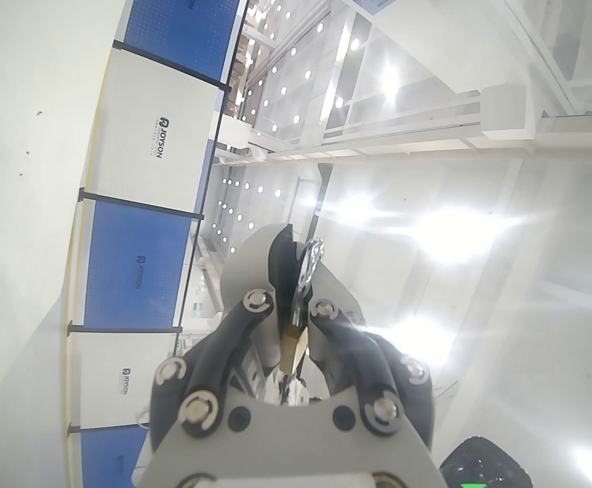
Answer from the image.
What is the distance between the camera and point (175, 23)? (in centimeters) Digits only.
229.3
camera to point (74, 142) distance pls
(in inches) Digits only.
14.7
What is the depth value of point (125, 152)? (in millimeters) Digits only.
2471
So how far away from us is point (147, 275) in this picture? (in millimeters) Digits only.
2813
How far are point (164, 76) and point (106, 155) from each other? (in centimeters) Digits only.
97.2
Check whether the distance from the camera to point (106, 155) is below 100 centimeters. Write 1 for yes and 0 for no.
0
